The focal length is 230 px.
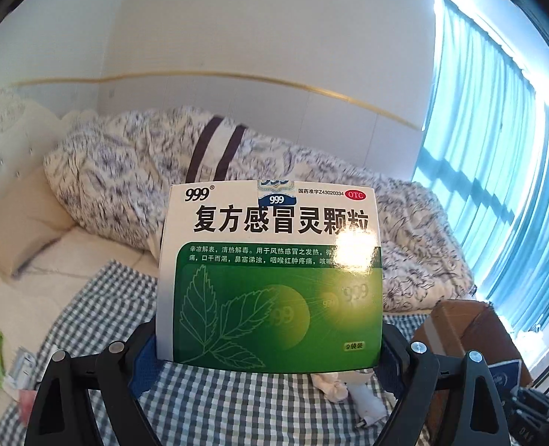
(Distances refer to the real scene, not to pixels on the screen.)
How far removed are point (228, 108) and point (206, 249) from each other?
3.961 ft

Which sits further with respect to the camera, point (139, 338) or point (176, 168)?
point (176, 168)

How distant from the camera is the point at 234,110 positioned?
110.2 cm

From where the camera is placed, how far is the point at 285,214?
0.091 m

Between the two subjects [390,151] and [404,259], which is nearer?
[404,259]

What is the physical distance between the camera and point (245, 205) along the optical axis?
3.63 inches

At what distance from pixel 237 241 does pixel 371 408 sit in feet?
1.253

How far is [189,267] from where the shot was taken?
0.084 m

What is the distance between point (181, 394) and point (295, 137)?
3.845 ft

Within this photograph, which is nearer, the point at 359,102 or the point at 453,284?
the point at 453,284

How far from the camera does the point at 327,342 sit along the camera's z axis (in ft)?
0.245

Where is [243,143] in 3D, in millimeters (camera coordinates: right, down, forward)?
(-106, -277, 763)

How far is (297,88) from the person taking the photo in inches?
41.42

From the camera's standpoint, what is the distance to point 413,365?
59mm

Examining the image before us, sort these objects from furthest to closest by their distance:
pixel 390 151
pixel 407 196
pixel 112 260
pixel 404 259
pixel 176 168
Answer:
pixel 390 151 → pixel 407 196 → pixel 176 168 → pixel 404 259 → pixel 112 260

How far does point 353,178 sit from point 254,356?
2.592 feet

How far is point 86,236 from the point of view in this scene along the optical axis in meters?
0.543

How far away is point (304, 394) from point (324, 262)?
0.357 metres

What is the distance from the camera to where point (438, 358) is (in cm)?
6.0

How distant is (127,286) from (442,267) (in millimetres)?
869

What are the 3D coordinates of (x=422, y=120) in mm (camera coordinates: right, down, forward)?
(892, -630, 1071)

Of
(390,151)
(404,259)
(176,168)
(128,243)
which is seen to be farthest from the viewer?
(390,151)

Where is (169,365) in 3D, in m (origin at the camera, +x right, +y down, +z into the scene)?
(-0.179, 0.241, 0.306)
